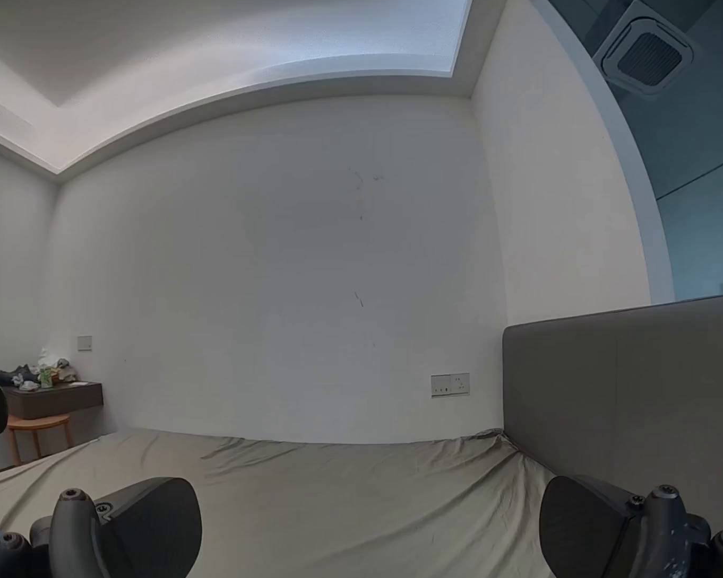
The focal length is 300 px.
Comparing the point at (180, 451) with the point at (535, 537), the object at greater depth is the point at (180, 451).
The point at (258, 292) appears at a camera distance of one hundred thirty-seven centimetres.
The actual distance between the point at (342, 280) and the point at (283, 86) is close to one hundred seventeen centimetres.
